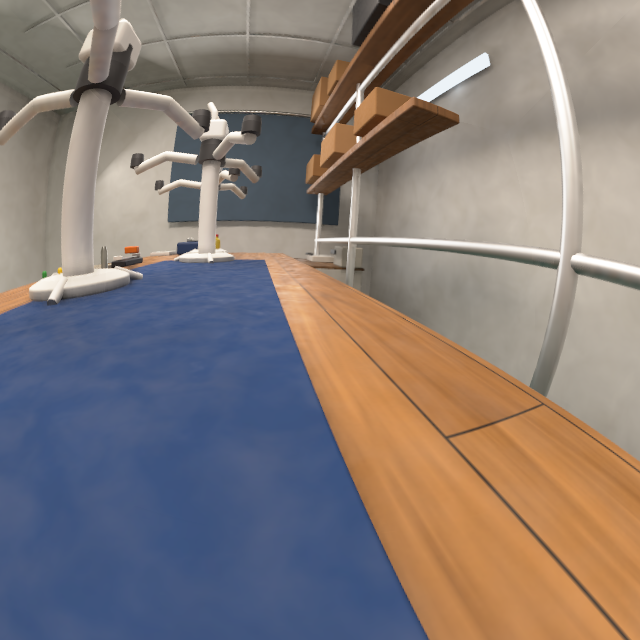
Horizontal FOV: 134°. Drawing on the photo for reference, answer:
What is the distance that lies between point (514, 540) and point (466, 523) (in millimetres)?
28

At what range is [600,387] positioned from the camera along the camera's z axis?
96.9cm

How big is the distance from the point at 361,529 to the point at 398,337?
0.30 m

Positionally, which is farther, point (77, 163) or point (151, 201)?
point (151, 201)

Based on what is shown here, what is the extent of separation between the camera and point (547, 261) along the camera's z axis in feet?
1.94

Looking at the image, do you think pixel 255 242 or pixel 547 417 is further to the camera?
pixel 255 242

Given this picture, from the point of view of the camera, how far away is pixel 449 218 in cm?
242.2

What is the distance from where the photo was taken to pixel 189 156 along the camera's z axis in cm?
122.2

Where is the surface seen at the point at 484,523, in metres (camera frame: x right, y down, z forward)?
(0.081, 0.100, 0.091)

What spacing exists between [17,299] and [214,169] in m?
1.16

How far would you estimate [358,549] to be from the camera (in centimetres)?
8.1

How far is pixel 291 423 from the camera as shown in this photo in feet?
0.54

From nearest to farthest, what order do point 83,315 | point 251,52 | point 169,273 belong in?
point 83,315
point 169,273
point 251,52

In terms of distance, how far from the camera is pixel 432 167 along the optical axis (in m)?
2.58

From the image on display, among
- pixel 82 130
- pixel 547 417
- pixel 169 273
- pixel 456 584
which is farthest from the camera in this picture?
pixel 169 273

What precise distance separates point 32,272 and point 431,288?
5941mm

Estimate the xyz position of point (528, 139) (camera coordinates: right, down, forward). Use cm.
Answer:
(156.2, -135.2, 131.2)

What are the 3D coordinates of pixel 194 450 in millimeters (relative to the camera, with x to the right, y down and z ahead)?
(-69, 72, 128)

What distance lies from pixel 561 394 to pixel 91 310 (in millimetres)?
2232

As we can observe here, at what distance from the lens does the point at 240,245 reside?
3827mm

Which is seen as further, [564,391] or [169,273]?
[564,391]

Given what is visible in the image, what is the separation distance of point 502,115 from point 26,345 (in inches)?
112.88

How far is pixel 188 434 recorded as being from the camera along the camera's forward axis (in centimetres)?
14.0
